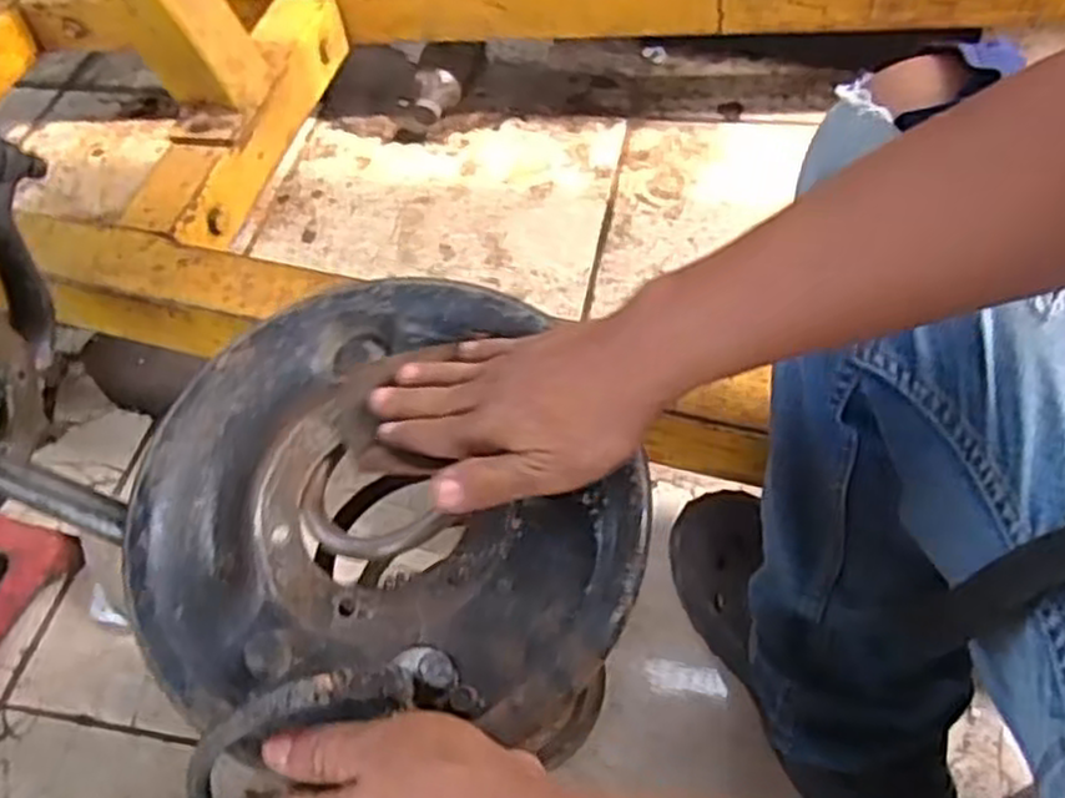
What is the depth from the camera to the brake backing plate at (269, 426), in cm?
48.5
